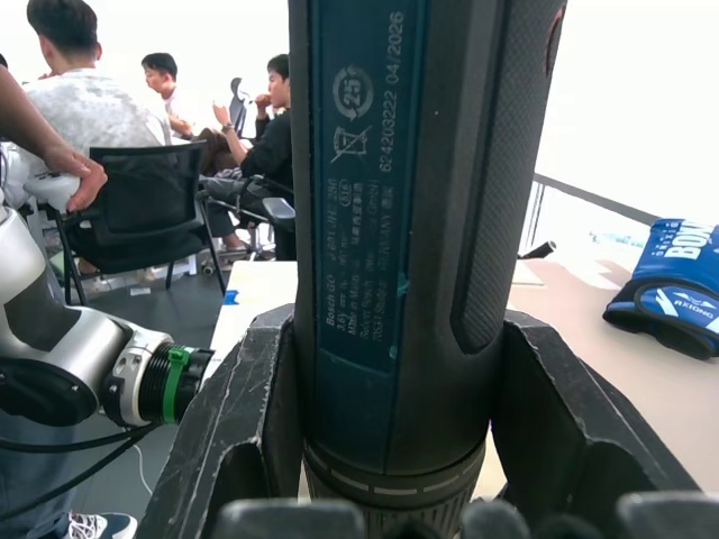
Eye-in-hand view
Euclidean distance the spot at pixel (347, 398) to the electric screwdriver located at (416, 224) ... 3.1 cm.
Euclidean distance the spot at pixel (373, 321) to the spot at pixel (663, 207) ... 112.1 cm.
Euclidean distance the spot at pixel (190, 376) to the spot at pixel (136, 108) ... 138.9 cm.
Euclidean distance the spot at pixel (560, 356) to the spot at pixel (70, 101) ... 160.2 cm.
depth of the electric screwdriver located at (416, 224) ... 5.8 cm.
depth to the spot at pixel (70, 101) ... 129.7 cm.
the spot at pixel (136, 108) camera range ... 140.9 cm.
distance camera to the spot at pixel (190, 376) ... 30.5 cm.
